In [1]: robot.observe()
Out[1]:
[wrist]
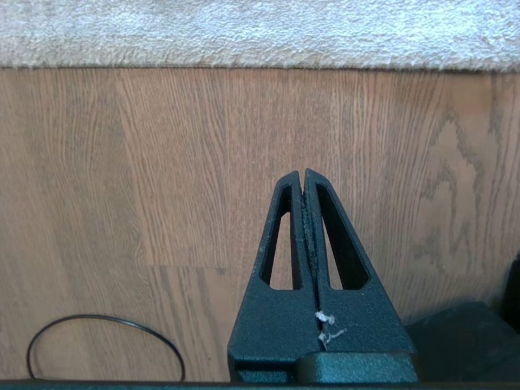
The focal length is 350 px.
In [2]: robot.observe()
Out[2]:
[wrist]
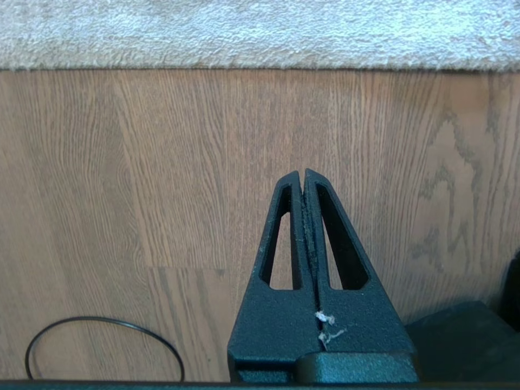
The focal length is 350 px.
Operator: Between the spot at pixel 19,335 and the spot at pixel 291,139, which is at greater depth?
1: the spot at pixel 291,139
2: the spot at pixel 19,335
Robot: 2: the spot at pixel 19,335
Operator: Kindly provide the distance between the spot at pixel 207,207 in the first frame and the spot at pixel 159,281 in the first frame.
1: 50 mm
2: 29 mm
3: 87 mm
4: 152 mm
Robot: 4: 152 mm
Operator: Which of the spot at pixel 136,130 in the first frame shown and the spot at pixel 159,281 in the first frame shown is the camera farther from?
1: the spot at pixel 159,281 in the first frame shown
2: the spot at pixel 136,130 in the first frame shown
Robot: 1: the spot at pixel 159,281 in the first frame shown
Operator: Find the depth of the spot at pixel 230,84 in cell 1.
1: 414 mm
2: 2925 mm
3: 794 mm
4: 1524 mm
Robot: 1: 414 mm
